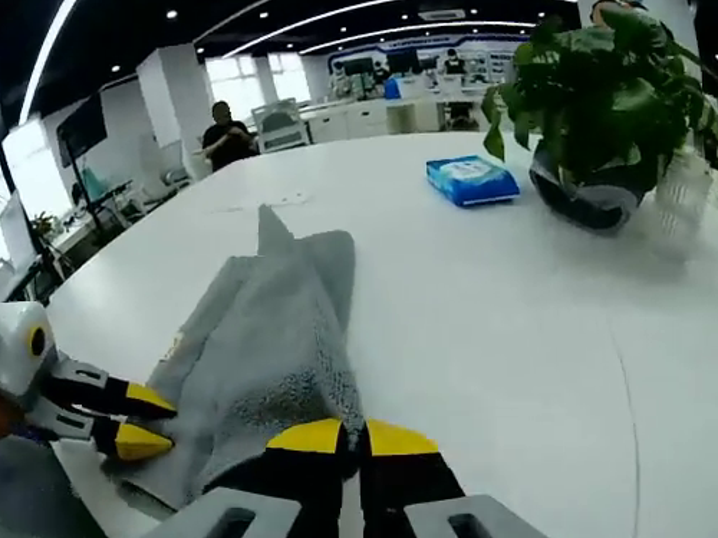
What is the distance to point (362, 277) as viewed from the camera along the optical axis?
0.330 meters

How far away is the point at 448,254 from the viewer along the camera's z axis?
334 mm

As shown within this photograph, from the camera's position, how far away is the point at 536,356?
0.200 m

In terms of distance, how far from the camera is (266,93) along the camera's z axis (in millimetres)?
5110

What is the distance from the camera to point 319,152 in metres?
0.943

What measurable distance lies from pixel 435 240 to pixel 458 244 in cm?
3.0

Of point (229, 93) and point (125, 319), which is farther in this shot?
point (229, 93)

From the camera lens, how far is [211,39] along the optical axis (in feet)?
11.190

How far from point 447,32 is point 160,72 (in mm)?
5227

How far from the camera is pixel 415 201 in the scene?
46.9 centimetres

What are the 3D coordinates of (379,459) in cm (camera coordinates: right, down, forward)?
(0.7, 5.6, 7.6)

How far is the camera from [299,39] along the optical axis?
4.997m

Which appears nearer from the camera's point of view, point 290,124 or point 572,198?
point 572,198

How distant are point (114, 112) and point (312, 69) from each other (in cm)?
427.8

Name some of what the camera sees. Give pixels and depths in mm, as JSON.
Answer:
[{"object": "towel", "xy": [263, 326], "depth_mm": 264}]

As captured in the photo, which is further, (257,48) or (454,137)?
(257,48)

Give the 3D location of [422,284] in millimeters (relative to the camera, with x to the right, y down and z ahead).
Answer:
(64, 16, 300)

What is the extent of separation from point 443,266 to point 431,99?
2.859m
